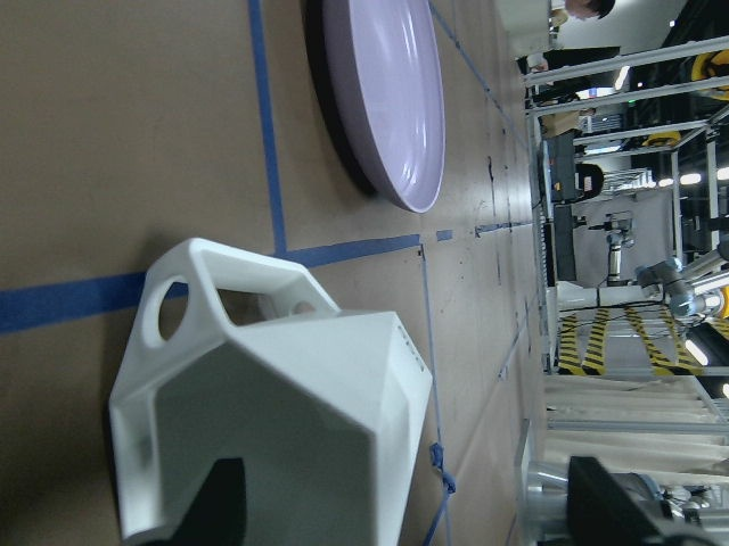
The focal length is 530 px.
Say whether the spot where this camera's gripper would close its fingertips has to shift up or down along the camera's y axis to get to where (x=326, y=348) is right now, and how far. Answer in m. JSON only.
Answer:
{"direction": "up", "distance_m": 0.036}

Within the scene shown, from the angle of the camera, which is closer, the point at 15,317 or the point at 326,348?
the point at 15,317

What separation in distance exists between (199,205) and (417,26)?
0.307 meters

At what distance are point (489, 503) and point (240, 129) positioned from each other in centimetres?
62.4

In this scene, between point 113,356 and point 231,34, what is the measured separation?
0.448ft

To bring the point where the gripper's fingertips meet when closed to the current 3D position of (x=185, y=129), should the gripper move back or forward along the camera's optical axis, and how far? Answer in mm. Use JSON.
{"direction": "forward", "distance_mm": 23}

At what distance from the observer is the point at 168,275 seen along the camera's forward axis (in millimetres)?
157

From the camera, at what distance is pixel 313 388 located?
0.134 meters

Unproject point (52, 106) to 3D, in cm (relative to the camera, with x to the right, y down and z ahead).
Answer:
(-8.2, -4.3, 13.6)

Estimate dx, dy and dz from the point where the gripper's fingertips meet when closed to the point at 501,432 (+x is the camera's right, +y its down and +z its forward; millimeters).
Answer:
(193, 191, 654)

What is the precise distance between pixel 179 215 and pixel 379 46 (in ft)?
0.811

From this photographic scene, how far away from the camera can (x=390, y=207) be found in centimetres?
38.3

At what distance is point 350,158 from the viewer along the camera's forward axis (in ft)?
1.047

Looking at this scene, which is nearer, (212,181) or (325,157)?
(212,181)

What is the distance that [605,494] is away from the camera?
0.406 ft

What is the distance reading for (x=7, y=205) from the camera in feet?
0.406

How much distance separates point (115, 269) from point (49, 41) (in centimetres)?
6.2

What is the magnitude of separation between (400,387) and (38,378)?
0.101 metres

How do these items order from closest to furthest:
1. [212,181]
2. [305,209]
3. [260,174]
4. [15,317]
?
[15,317] → [212,181] → [260,174] → [305,209]

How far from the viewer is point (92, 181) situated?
0.146m

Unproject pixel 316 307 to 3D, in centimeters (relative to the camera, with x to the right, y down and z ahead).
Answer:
(-2.2, 1.5, 21.5)

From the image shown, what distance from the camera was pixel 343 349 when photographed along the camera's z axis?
0.160 m

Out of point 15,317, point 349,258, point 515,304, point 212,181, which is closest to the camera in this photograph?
point 15,317

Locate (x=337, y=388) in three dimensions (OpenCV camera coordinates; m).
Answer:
(-0.008, 0.031, 0.140)

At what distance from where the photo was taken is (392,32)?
396 millimetres

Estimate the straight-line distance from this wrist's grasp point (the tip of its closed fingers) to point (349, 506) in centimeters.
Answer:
3.2
